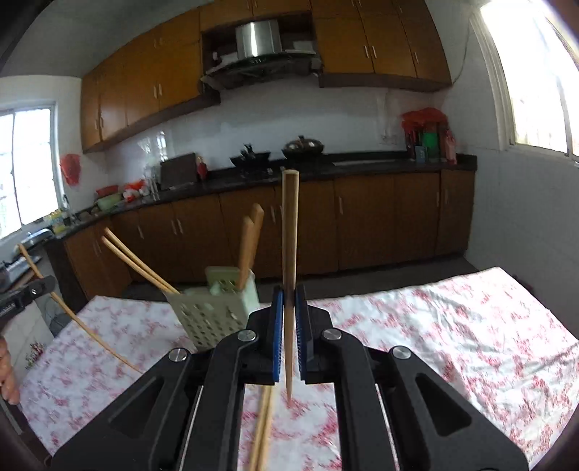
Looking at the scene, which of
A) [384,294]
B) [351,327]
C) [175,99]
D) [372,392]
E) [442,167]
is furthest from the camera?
[175,99]

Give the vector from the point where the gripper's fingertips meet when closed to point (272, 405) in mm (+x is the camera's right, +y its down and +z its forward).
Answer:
(-24, 194, 108)

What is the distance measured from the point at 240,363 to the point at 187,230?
5.362ft

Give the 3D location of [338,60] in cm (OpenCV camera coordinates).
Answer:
(35.6, -125.5, 121.3)

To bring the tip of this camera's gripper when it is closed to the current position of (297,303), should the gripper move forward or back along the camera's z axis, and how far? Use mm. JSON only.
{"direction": "back", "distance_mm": 25}

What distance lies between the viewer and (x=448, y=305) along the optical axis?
0.35 m

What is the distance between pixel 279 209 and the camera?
143.8cm

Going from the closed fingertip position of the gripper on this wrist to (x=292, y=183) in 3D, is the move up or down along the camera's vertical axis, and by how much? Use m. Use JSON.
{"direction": "up", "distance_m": 0.059}

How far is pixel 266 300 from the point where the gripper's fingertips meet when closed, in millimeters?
1397

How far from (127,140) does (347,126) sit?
2314 mm

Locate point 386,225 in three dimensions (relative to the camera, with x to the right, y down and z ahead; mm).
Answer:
(670, -68, 1437)

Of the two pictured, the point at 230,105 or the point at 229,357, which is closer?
the point at 229,357

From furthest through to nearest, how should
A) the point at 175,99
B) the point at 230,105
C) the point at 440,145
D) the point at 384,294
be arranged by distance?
1. the point at 230,105
2. the point at 440,145
3. the point at 175,99
4. the point at 384,294

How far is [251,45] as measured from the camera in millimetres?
1225

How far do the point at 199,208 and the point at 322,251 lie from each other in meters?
0.91

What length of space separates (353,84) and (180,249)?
195.7 cm

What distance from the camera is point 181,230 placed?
1527 mm

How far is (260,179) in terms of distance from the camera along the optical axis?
140.9cm

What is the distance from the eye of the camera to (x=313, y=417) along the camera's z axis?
8.45 inches

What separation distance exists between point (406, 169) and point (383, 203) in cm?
28.7

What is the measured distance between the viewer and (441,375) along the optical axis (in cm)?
22.2

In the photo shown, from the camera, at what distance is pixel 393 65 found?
1182 mm

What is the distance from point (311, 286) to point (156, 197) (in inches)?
56.08

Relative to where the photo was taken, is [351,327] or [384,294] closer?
[351,327]

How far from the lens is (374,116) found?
1.68m

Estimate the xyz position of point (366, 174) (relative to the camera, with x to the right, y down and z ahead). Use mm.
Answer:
(492, -389, 1325)
